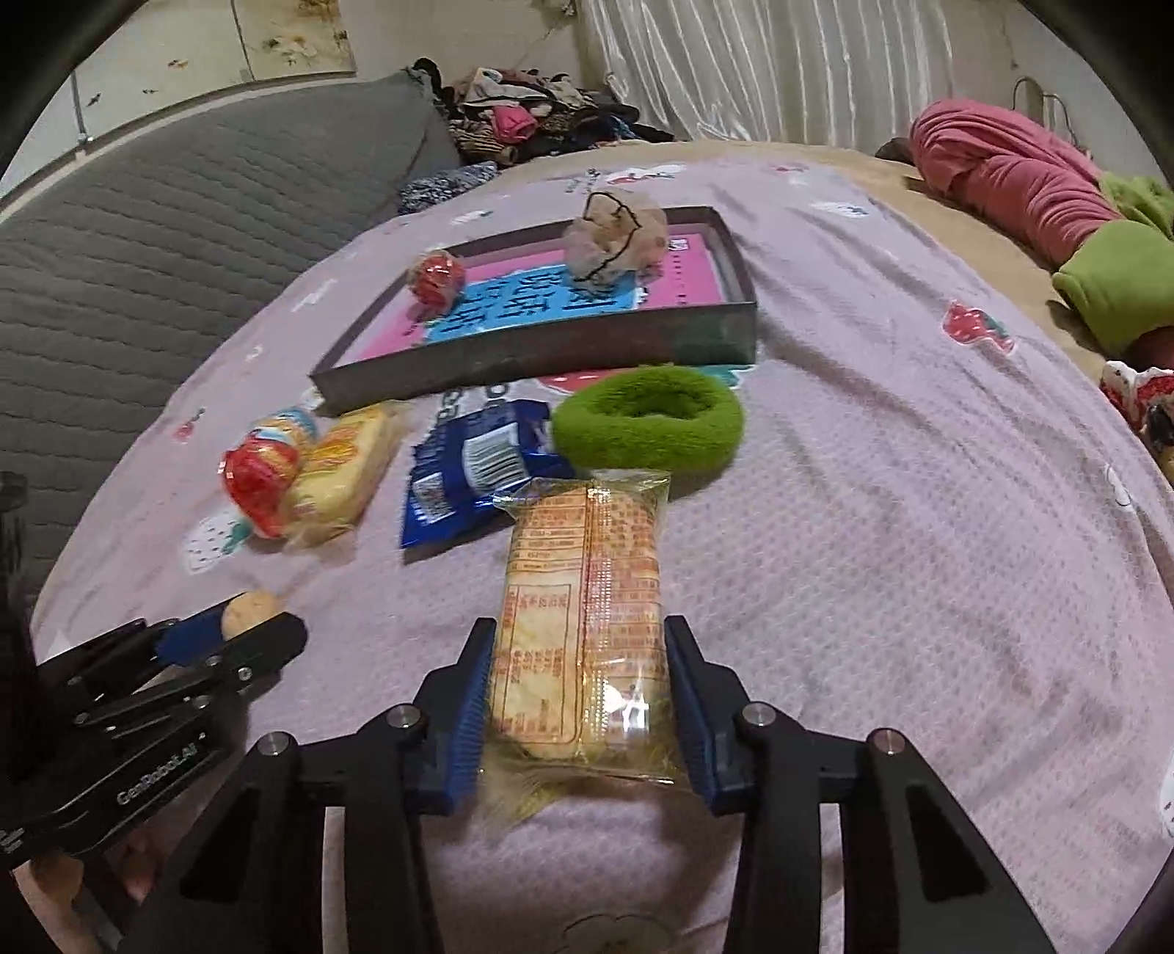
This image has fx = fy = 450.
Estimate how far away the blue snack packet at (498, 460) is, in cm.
17.8
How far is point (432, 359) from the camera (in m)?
0.26
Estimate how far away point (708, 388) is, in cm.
17.7
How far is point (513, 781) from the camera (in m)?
0.10
